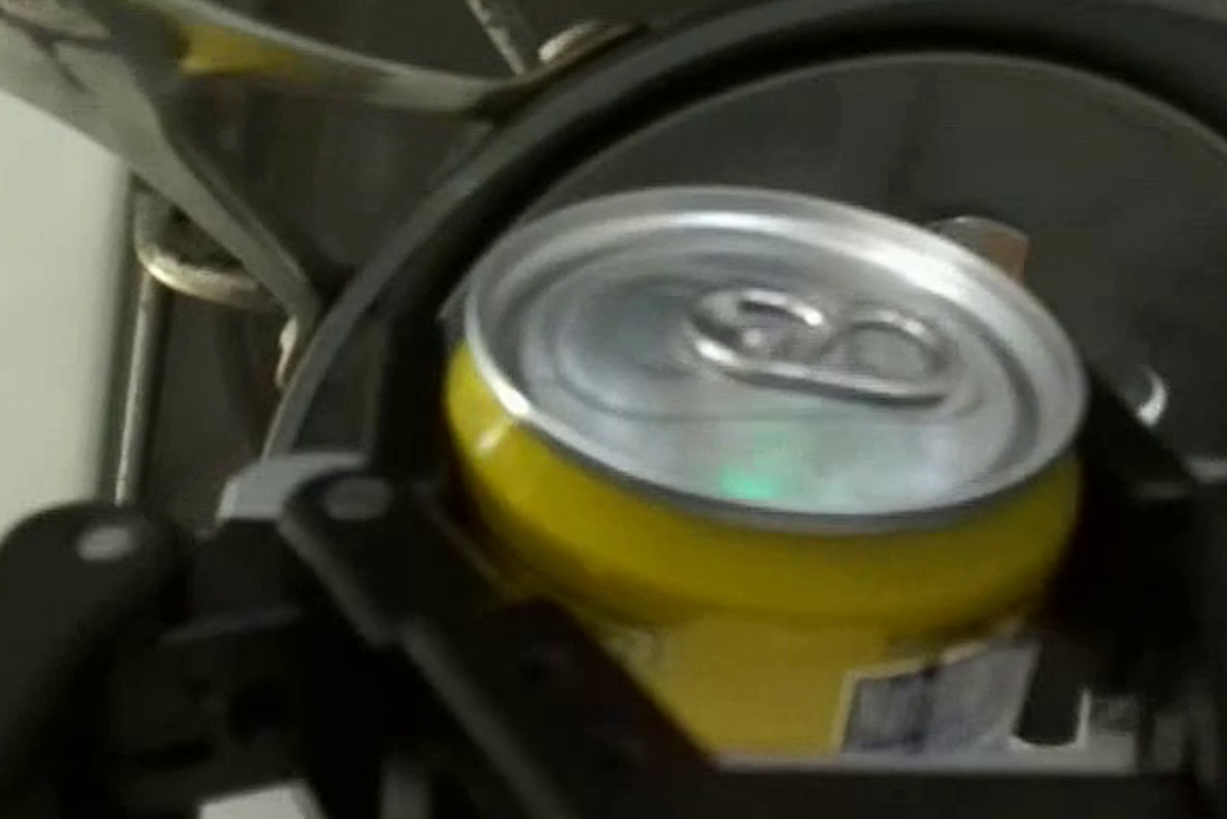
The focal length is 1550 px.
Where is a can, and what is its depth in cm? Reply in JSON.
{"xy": [756, 540], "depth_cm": 12.0}
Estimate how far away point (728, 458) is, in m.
0.124
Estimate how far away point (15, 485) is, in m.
0.317
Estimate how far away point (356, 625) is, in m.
0.105
